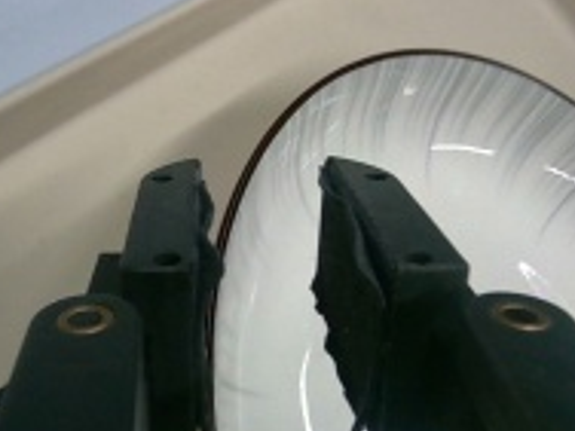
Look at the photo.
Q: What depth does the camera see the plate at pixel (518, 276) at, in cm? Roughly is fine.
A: 20
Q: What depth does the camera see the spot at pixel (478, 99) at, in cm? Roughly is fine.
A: 19
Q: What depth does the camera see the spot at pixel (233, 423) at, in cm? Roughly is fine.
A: 14
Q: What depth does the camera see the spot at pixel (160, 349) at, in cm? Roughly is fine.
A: 8
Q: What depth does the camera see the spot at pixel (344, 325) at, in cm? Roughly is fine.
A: 10
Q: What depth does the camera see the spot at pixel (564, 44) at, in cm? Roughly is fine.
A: 28
